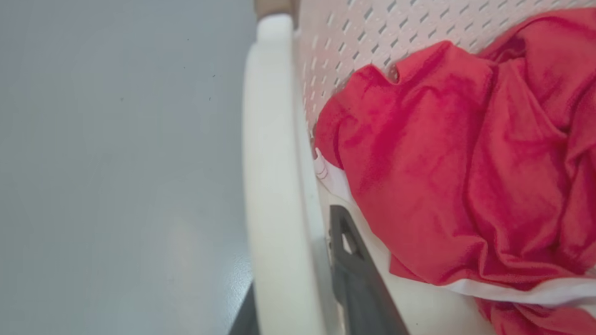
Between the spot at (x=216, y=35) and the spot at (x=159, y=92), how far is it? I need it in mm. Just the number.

114

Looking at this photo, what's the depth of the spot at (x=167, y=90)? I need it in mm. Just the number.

446

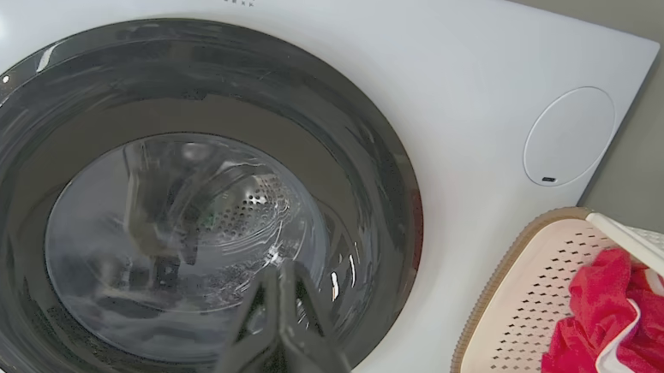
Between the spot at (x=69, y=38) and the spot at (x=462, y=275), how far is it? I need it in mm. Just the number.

522

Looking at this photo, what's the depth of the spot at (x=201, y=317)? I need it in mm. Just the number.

525

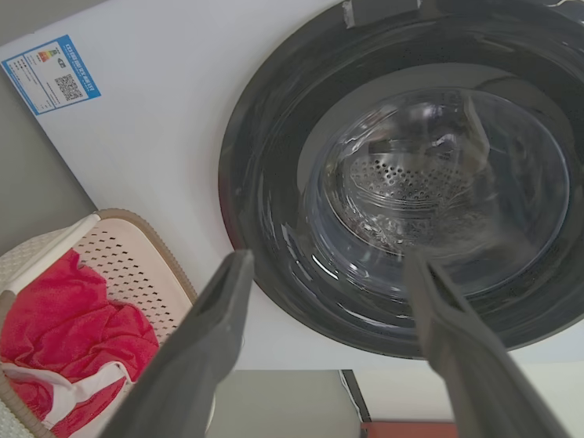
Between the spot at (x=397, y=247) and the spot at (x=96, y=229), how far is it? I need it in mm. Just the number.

413

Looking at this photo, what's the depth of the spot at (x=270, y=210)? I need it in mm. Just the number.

510

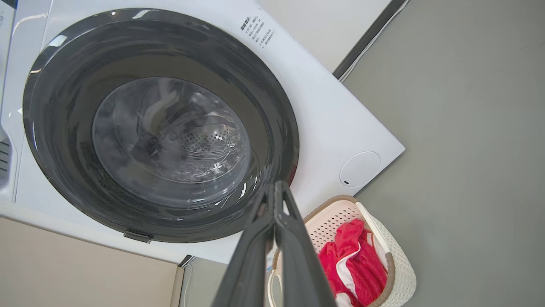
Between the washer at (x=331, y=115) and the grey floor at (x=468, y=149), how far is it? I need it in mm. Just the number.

329

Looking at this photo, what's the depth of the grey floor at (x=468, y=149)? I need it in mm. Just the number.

464

